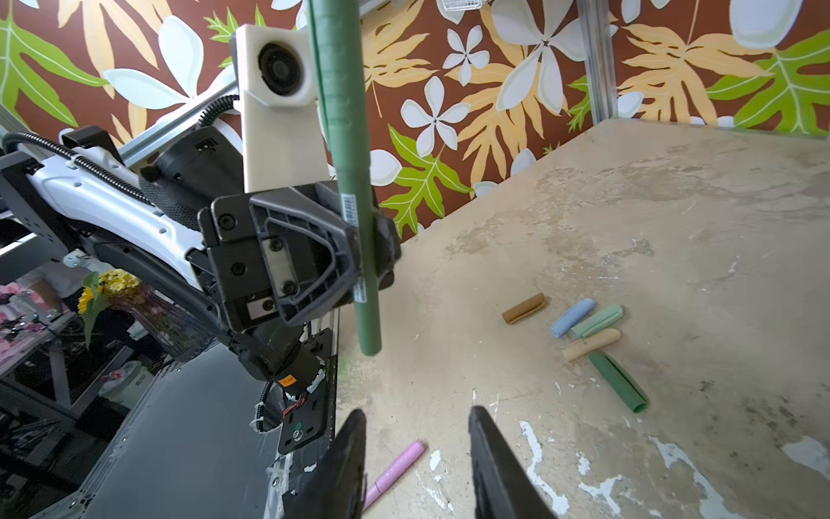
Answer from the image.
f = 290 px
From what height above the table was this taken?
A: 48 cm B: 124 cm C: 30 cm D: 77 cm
C
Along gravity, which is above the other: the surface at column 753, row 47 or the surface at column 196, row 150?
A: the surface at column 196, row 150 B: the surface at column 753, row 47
A
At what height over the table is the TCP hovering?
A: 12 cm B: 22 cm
B
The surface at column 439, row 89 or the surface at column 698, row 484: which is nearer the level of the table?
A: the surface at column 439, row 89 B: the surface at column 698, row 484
B
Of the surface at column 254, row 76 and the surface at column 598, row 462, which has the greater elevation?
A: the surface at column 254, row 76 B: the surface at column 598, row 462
A
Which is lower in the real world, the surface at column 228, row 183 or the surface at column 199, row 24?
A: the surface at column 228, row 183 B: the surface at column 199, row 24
A
